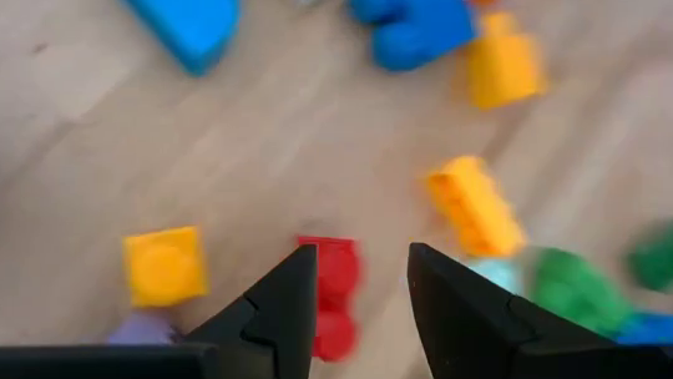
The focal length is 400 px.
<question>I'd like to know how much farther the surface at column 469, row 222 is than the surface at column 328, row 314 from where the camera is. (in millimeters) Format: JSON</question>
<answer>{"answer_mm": 48}</answer>
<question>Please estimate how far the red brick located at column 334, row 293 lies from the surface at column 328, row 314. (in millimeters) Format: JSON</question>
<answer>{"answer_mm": 11}</answer>
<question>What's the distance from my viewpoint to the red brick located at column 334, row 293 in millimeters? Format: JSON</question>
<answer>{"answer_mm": 202}</answer>
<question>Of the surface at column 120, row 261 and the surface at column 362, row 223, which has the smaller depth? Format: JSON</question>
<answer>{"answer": "surface at column 120, row 261"}</answer>
